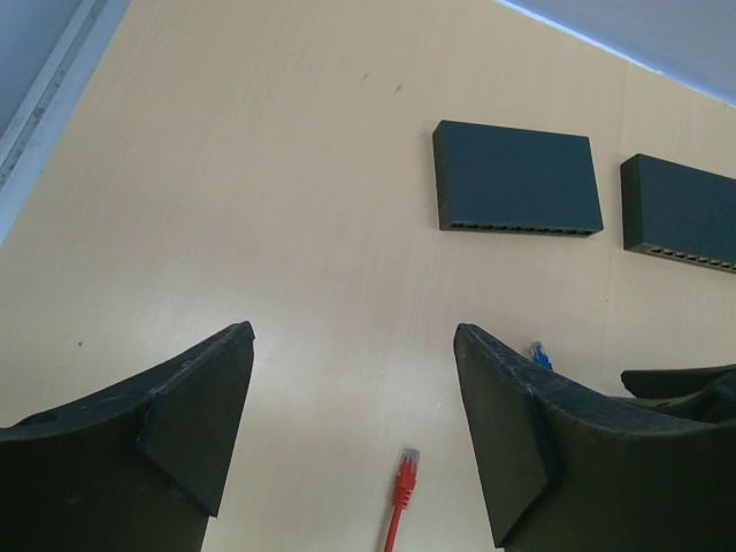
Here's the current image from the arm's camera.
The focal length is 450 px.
camera distance: pixel [347, 340] less than pixel [622, 20]?
Answer:
yep
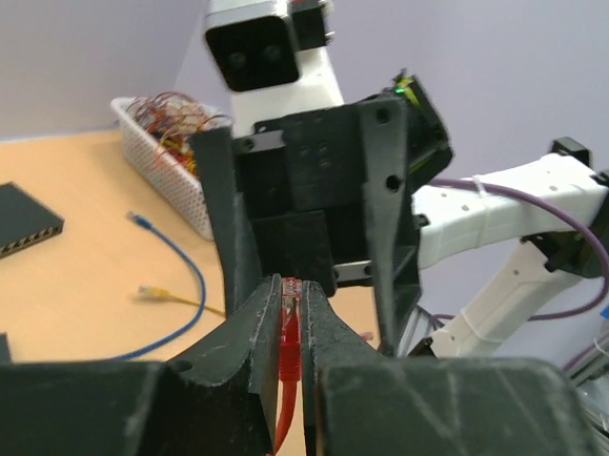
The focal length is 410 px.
camera distance: pixel [68, 319] less than pixel [386, 349]?
Answer:
nope
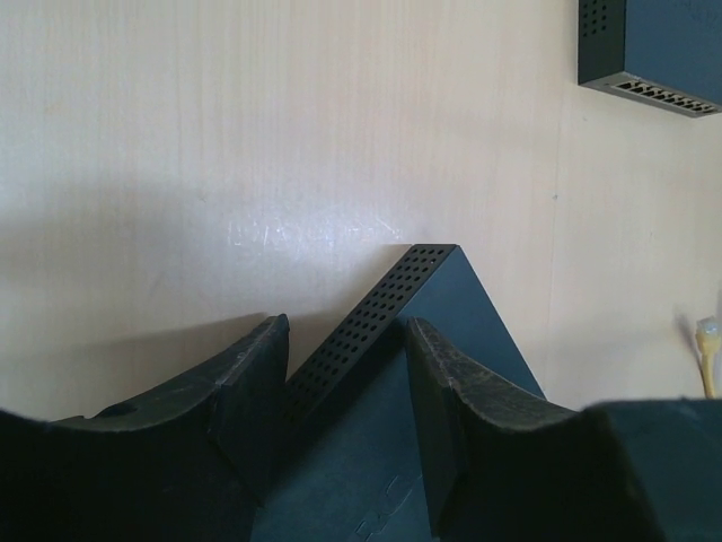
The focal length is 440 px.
camera distance: pixel [507, 42] less than pixel [582, 344]?
Answer:
yep
